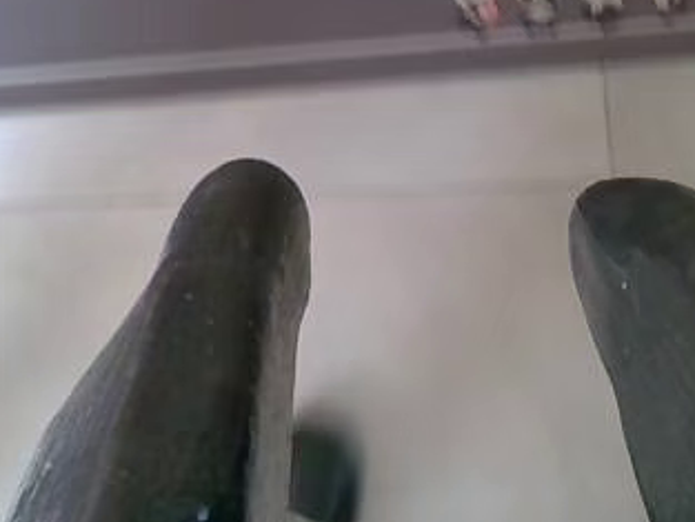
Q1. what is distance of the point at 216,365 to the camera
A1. 0.063 m.

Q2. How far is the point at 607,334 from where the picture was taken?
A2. 0.093 m.

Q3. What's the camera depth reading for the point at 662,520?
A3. 0.083 m.

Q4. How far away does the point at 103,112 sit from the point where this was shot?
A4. 0.637 m.

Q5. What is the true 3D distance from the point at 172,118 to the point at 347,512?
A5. 0.299 m.

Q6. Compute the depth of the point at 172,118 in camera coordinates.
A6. 0.638 m.

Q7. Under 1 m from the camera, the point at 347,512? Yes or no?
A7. Yes.

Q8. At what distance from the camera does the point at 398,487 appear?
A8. 0.620 m.

